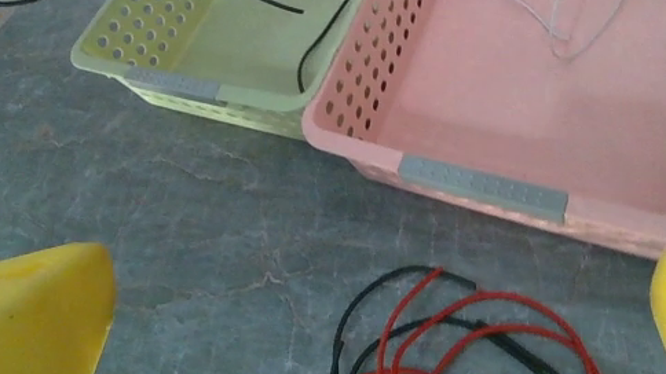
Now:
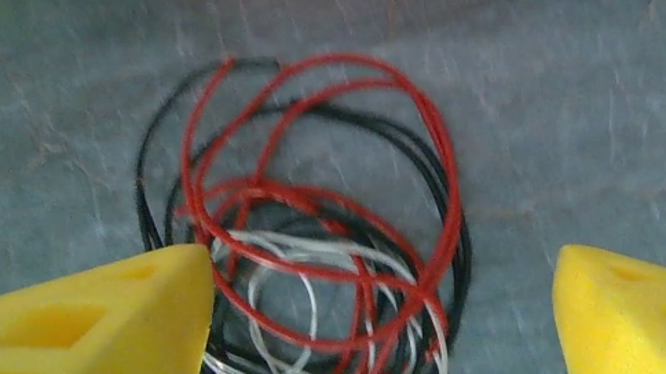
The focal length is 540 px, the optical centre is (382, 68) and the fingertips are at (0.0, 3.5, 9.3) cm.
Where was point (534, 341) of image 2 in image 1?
out of view
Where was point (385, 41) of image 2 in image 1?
[568, 303]
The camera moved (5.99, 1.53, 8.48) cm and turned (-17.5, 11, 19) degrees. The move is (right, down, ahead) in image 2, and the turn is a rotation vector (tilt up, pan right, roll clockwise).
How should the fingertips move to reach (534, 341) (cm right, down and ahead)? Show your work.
Match in image 1: out of view, so can't triangulate
Estimated depth ≈ 20.1 cm
Right of the camera = (x - centre x) · depth / focal length = (534 - 382) · 20.1 / 540 = 5.7 cm
Down from the camera = (y - centre y) · depth / focal length = (341 - 68) · 20.1 / 540 = 10.2 cm
Offset = (right, down, depth) - fingertips = (5.7, 10.2, 20.1) - (0.0, 3.5, 9.3) = (5.7, 6.7, 10.8) cm
Between the fingers? no
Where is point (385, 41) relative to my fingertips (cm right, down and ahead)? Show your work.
Match in image 1: (568, 303)
Lens distortion: small
Corrected for the turn = (568, 303) rotated by (17.5, -11, -19) degrees = (484, 73)
Shift in x = 484 - 385 = 99 px
Pixels from centre = 484 - 382 = 102 px
Depth = (focal length · move right - pixels from centre · move ahead) / shift = (540 · 5.99 - 102 · 8.48) / 99 = (3234.6 - 864.96) / 99 = 2369.64 / 99 = 23.9 cm
Right of the camera = (x - centre x) · depth / focal length = (385 - 382) · 23.9 / 540 = 0.1 cm
Down from the camera = (y - centre y) · depth / focal length = (41 - 68) · 23.9 / 540 = -1.2 cm
Offset = (right, down, depth) - fingertips = (0.1, -1.2, 23.9) - (0.0, 3.5, 9.3) = (0.1, -4.7, 14.6) cm
Between the fingers? no
